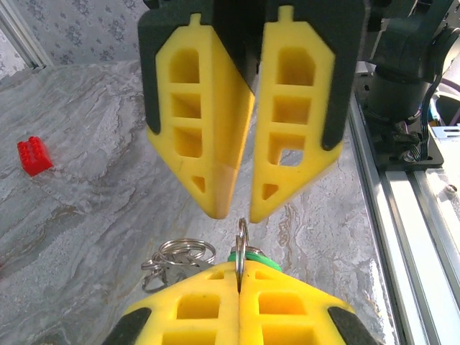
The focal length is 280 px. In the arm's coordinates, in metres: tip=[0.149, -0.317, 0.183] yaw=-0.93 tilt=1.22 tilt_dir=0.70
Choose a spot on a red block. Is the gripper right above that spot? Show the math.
Red block: at (34, 156)
Where the gripper would land: below the image
Gap right in the image ≈ -0.315 m
Gap up in the image ≈ 0.252 m
Image right, in the arm's axes = (cos(yaw), sin(yaw)) = (cos(-0.93), sin(-0.93)) = (0.598, -0.802)
Image up, in the arm's axes = (-sin(yaw), cos(yaw)) = (0.802, 0.598)
Move = gap right × image right + gap up × image up = -0.315 × (0.598, -0.802) + 0.252 × (0.802, 0.598) = (0.014, 0.403) m
New position = tip + move = (0.149, -0.317) + (0.014, 0.403) = (0.163, 0.086) m
Length of the move = √(0.014² + 0.403²) = 0.403 m
Lined up (within 0.02 m)? 0.403 ≥ 0.02, so no
